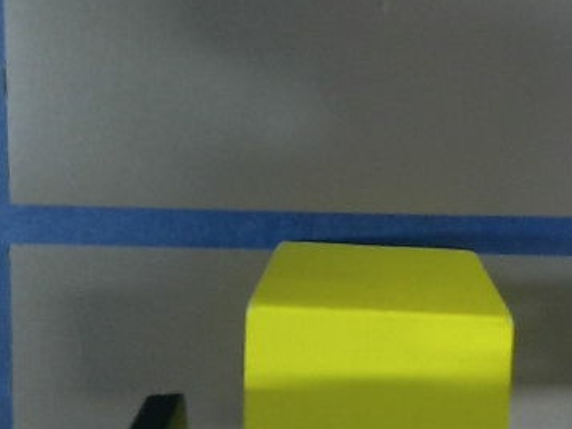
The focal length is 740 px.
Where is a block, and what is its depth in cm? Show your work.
Pixel: (380, 346)
Opposite edges: (246, 381), (509, 386)
Apparent size = √((509 - 246)² + (386 - 381)²) = 263 px
Real size ≈ 4.7 cm
Depth = focal length · real size / apparent size = 740 · 4.7 / 263 = 13.2 cm
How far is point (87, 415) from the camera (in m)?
0.195
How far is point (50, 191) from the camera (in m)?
0.188
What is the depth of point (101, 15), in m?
0.184
